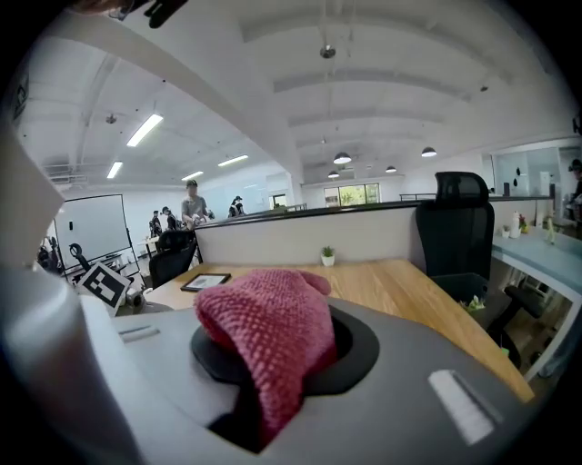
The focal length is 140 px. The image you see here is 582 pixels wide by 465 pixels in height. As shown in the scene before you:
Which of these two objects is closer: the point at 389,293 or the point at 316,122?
the point at 389,293

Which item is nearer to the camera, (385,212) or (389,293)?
(389,293)

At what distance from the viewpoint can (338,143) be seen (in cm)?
509.8

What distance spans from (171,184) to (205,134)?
327.7 centimetres

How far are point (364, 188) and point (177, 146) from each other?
8.049m

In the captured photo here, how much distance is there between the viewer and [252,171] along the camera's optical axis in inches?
215.70

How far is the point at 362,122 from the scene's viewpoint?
11.651 feet

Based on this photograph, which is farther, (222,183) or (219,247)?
(222,183)

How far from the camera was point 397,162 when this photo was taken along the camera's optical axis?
5247mm

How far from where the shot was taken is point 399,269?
18.71 inches

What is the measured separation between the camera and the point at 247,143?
4.528 metres

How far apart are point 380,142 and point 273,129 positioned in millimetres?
5142

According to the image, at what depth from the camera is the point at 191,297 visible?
0.468 metres

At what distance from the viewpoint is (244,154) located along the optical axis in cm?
431.8

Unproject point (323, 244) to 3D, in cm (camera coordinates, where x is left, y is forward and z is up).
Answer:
(-16.0, 65.5, -8.3)

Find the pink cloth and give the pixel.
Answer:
(268, 331)

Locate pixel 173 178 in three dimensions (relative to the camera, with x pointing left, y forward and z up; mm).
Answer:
(5351, 4949, 2250)

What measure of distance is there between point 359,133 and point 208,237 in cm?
584.2
